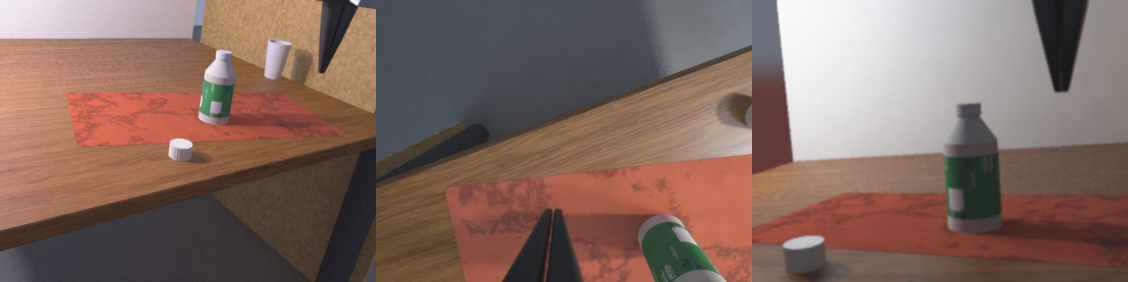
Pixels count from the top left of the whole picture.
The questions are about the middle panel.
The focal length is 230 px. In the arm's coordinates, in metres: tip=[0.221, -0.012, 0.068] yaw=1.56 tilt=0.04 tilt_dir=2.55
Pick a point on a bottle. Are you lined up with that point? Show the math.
Bottle: at (689, 281)
Where the gripper would land: (560, 138)
Gap right in the image ≈ 0.117 m
Gap up in the image ≈ -0.105 m
Image right, in the arm's axes = (cos(yaw), sin(yaw)) = (cos(1.56), sin(1.56)) = (0.011, 1.000)
Image up, in the arm's axes = (-sin(yaw), cos(yaw)) = (-1.000, 0.011)
Move = gap right · image right + gap up · image up = 0.117 · (0.011, 1.000) + (-0.105) · (-1.000, 0.011) = (0.106, 0.116) m
Goal = tip + move = (0.221, -0.012) + (0.106, 0.116) = (0.327, 0.104) m
Length of the move = √(0.106² + 0.116²) = 0.157 m
Lined up (within 0.02 m)? 0.157 ≥ 0.02, so no
